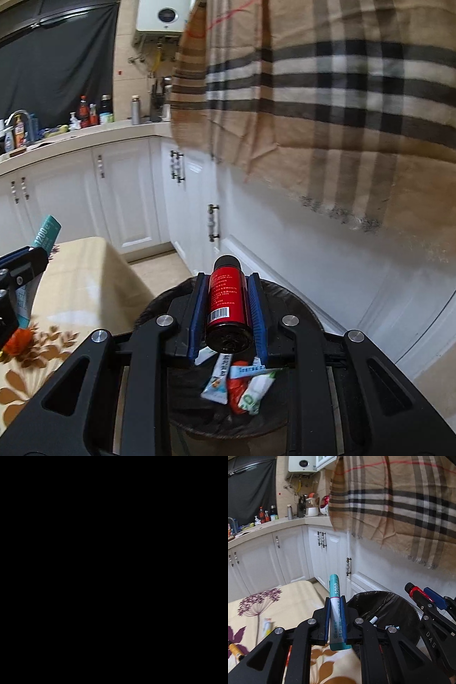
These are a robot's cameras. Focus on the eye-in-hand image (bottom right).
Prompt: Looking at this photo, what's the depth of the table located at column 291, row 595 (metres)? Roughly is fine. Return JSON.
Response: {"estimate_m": 0.27}

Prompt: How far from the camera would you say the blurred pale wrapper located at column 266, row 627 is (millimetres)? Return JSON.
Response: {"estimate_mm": 164}

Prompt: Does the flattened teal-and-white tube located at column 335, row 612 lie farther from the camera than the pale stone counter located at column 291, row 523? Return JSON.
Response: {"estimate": false}

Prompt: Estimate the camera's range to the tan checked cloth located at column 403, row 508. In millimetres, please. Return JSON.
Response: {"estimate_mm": 242}

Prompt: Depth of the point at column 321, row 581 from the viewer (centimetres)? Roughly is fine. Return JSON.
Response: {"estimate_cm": 113}

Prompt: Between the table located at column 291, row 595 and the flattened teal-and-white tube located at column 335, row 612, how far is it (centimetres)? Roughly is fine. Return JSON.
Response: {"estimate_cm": 22}

